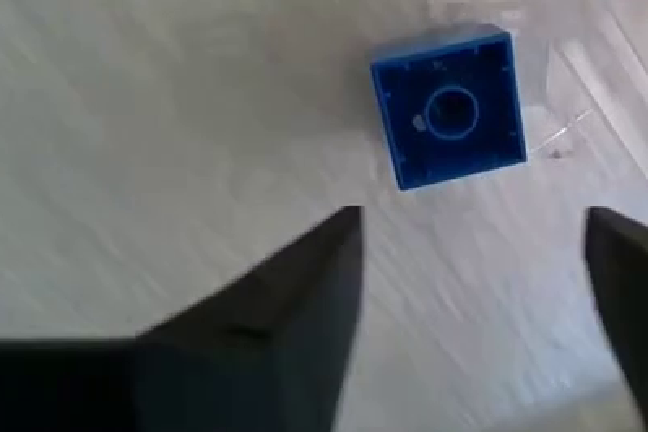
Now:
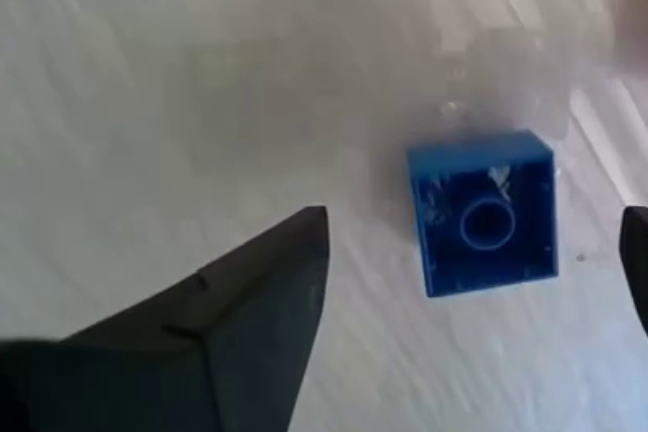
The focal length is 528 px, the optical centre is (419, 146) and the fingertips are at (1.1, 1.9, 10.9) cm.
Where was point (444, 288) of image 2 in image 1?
[414, 178]
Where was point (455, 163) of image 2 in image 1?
[414, 53]
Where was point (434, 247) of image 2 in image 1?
[401, 139]
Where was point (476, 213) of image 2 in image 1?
[439, 103]
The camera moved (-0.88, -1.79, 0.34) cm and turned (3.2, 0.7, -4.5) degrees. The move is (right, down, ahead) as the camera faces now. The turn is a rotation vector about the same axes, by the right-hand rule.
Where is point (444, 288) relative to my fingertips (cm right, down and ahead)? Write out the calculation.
Same point in image 1: (414, 178)
Lens distortion: small
Without the rotation = (414, 178) rotated by (-3.2, -0.7, 4.5) degrees = (404, 207)
Parallax in y = 207 − 288 = -81 px
Pixels from centre = 207 − 146 = 61 px
Depth = (focal length × move down − pixels from centre × move ahead) / parallax = (528 × (-1.79) − 61 × 0.34) / (-81) = (-945.12 − 20.74) / (-81) = -965.86 / (-81) = 11.9 cm
Right of the camera = (x − centre x) × depth / focal length = (444 − 419) × 11.9 / 528 = 0.6 cm
Down from the camera = (y − centre y) × depth / focal length = (288 − 146) × 11.9 / 528 = 3.2 cm
From the fingertips = (right, down, depth) − fingertips = (0.6, 3.2, 11.9) − (1.1, 1.9, 10.9) = (-0.5, 1.3, 1.0) cm
Between the fingers? maybe
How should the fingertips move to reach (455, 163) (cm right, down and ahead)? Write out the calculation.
Same point in image 1: (414, 53)
Lens distortion: small
Without the rotation = (414, 53) rotated by (-3.2, -0.7, 4.5) degrees = (414, 83)
Parallax in y = 83 − 163 = -80 px
Pixels from centre = 83 − 146 = -63 px
Depth = (focal length × move down − pixels from centre × move ahead) / parallax = (528 × (-1.79) − (-63) × 0.34) / (-80) = (-945.12 − (-21.42)) / (-80) = -923.7 / (-80) = 11.5 cm
Right of the camera = (x − centre x) × depth / focal length = (455 − 419) × 11.5 / 528 = 0.8 cm
Down from the camera = (y − centre y) × depth / focal length = (163 − 146) × 11.5 / 528 = 0.4 cm
From the fingertips = (right, down, depth) − fingertips = (0.8, 0.4, 11.5) − (1.1, 1.9, 10.9) = (-0.3, -1.5, 0.6) cm
Between the fingers? maybe
